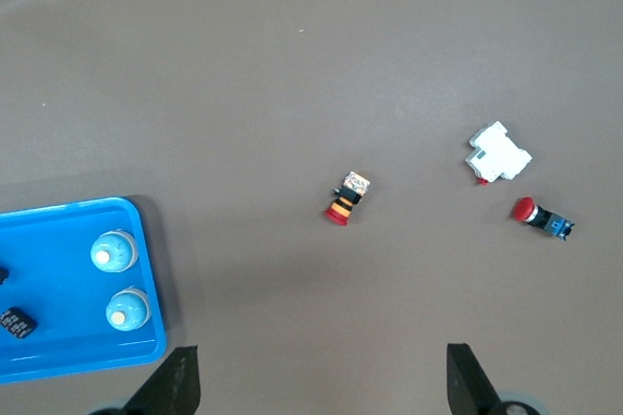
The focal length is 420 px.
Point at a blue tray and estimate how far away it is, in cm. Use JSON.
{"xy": [55, 283], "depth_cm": 66.3}
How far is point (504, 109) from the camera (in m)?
0.615
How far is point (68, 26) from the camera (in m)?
0.617
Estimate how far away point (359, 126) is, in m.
0.624
